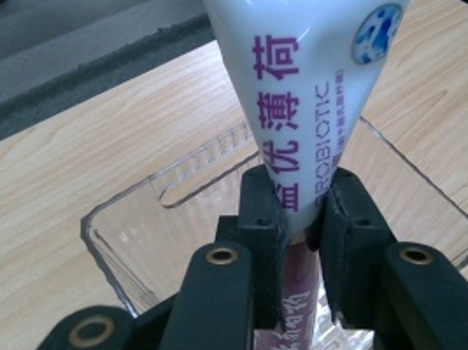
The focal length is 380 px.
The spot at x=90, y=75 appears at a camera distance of 50.0 in.
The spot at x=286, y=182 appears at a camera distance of 3.3 in.
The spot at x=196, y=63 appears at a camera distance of 13.7 in.
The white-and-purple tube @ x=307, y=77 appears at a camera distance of 2.6 in.
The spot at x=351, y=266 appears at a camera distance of 3.1 in.
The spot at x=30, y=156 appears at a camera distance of 11.5 in.
